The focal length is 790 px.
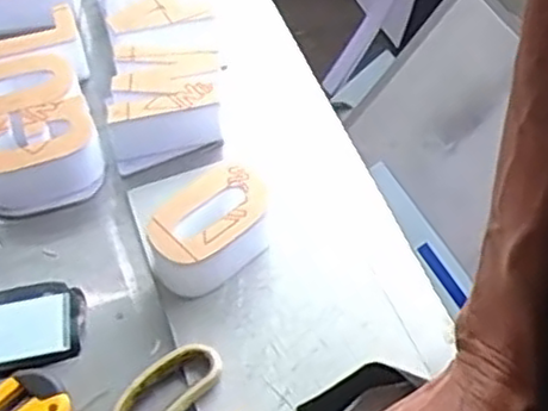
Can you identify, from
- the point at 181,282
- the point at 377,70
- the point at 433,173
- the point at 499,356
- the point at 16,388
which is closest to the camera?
the point at 499,356

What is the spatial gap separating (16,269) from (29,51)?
179mm

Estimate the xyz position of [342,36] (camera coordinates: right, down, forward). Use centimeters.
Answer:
(16.7, -41.4, 190.9)

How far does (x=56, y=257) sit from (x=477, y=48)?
1106 mm

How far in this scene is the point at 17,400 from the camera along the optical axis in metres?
0.491

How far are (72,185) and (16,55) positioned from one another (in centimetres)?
11.9

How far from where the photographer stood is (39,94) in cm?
59.8

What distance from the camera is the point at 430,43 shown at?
147.2 centimetres

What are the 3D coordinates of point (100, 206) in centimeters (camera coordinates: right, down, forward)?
(-12.5, 0.0, 59.2)

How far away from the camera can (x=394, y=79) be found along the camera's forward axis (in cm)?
149.9

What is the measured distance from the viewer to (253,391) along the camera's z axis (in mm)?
500

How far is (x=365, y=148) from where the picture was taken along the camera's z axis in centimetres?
152.6

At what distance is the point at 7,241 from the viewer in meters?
0.567

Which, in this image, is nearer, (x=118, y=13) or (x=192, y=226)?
(x=192, y=226)

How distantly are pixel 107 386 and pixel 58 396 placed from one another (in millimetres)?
34

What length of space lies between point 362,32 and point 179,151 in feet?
3.687

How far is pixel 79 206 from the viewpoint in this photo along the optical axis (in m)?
0.590

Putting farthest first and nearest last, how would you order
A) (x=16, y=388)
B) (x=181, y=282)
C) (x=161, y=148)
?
(x=161, y=148), (x=181, y=282), (x=16, y=388)

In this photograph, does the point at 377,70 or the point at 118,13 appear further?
the point at 377,70

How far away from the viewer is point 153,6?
662mm

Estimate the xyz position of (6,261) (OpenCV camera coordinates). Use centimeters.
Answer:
(-17.9, 3.6, 56.1)

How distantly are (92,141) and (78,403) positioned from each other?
7.35 inches

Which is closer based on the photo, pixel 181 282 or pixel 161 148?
pixel 181 282
